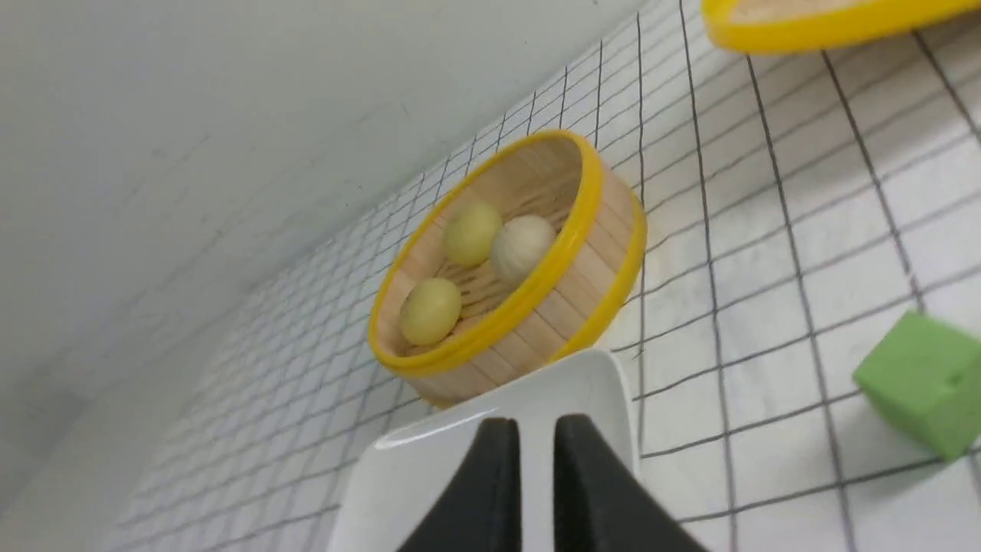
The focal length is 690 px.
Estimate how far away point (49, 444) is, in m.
1.317
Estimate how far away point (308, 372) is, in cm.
74.7
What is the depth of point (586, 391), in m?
0.397
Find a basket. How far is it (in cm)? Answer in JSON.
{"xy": [526, 324], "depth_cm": 42.1}
